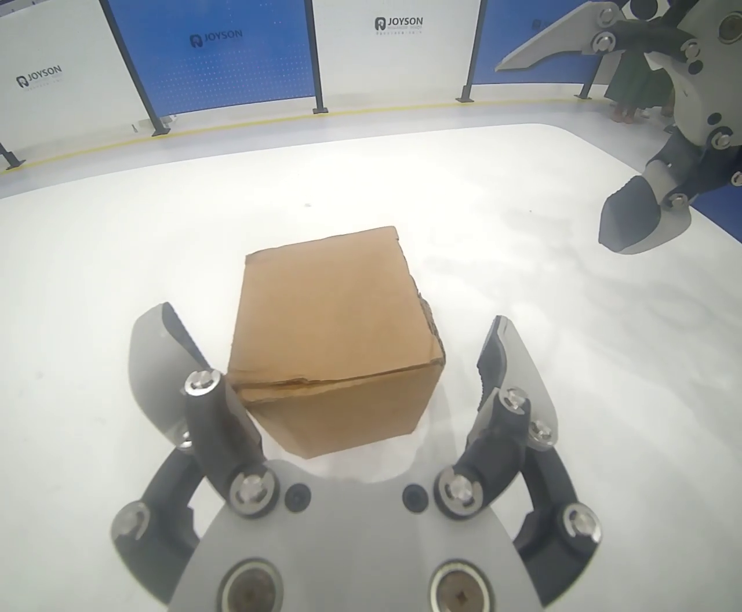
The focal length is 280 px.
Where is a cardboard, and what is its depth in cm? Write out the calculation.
Location: (336, 362)
Edge pixels: (228, 368), (432, 318)
Apparent size = sqrt((432 - 228)**2 + (368 - 318)**2) = 210 px
Physical size ~ 8.3 cm
Distance = focal length * physical size / apparent size = 280 * 8.3 / 210 = 11.1 cm
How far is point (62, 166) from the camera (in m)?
2.214
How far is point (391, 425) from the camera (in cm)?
13.9
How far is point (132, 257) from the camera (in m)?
0.282
